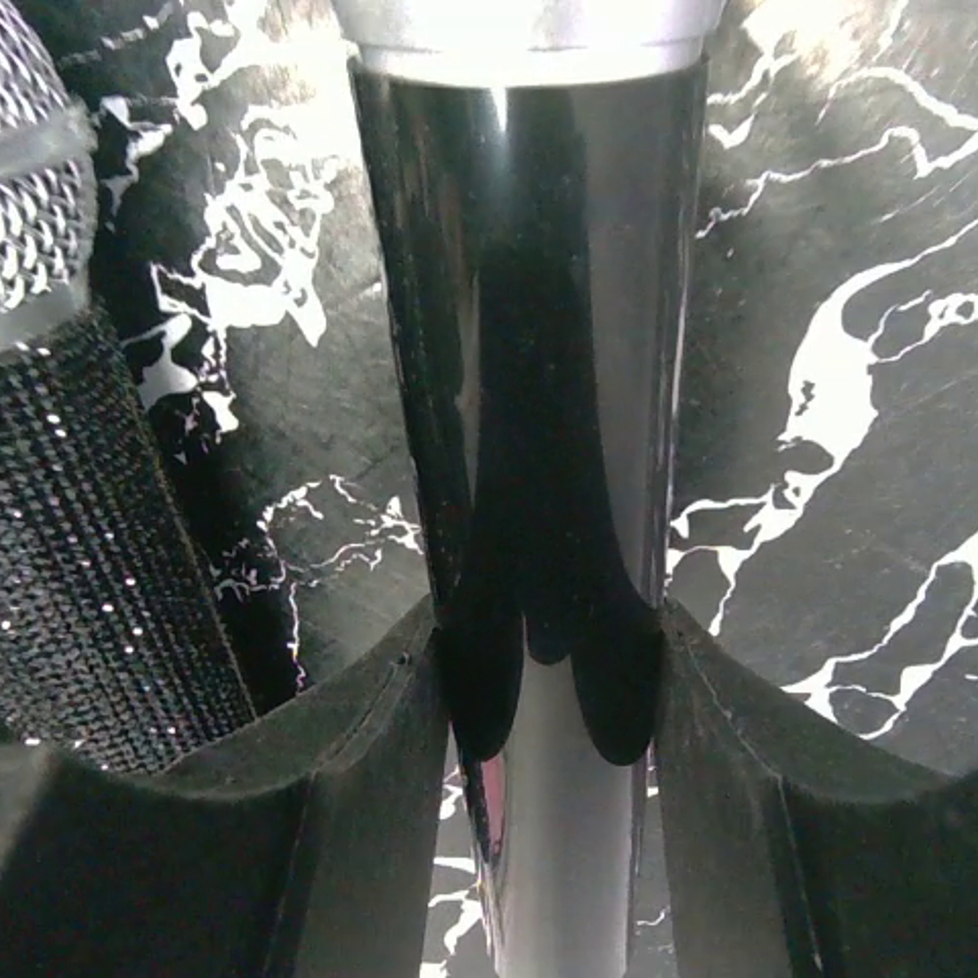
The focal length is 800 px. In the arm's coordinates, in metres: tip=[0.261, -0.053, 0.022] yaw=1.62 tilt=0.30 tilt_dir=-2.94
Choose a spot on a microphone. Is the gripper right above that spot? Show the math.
Microphone: pixel (53, 565)
Where the gripper would land: (551, 603)
Error right in the picture ~ -0.072 m
Error up in the picture ~ 0.025 m
Picture right, in the arm's axes = (cos(yaw), sin(yaw)) = (cos(1.62), sin(1.62)) = (-0.049, 0.999)
Picture up, in the arm's axes = (-sin(yaw), cos(yaw)) = (-0.999, -0.049)
Move = error right * picture right + error up * picture up = -0.072 * (-0.049, 0.999) + 0.025 * (-0.999, -0.049) = (-0.021, -0.073) m
Target = tip + move = (0.261, -0.053) + (-0.021, -0.073) = (0.240, -0.126) m
Length of the move = sqrt((-0.021)**2 + (-0.073)**2) = 0.076 m
Lined up (within 0.02 m)? 0.076 >= 0.02, so no
